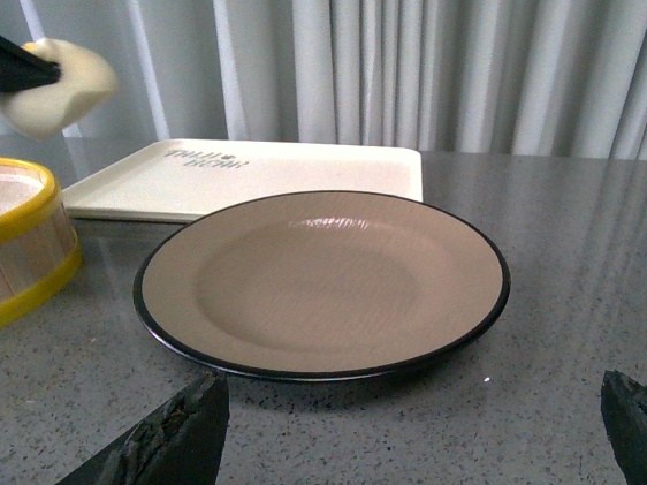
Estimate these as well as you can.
<question>Is the plate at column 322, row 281 less than 48cm away from the gripper tips or not?
Options: Yes | No</question>
<answer>Yes</answer>
